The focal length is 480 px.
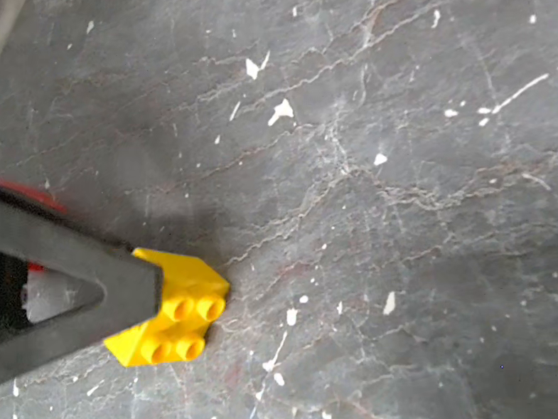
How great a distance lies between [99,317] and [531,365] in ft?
0.399

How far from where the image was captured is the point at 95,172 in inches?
9.41

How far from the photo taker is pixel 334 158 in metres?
0.170

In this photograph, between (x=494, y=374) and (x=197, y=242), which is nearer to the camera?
(x=494, y=374)

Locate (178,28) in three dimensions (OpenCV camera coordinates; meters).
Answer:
(-0.043, -0.075, 0.226)

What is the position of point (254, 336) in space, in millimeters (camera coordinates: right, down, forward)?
(-8, 43, 174)

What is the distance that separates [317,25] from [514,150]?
8.8cm

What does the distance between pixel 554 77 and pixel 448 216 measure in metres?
0.049

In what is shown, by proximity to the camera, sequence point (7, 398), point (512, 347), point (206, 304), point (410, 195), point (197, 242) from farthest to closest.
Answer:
point (7, 398) → point (197, 242) → point (206, 304) → point (410, 195) → point (512, 347)

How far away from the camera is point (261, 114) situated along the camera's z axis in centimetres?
19.1

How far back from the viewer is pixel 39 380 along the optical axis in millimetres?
234

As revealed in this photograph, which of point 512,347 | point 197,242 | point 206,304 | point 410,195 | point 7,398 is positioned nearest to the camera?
point 512,347

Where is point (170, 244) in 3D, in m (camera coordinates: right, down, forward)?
(-0.043, 0.014, 0.205)

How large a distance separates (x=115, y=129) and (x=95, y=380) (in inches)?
4.14

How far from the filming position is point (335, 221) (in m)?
0.165

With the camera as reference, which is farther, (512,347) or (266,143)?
(266,143)

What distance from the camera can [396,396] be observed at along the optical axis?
5.58 inches

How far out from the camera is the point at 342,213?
16.4 centimetres

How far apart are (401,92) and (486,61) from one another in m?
0.029

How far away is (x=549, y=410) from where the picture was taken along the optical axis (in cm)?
11.8

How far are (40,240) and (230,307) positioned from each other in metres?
0.071

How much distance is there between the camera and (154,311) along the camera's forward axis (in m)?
0.149

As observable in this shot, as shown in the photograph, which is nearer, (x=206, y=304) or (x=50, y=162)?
(x=206, y=304)
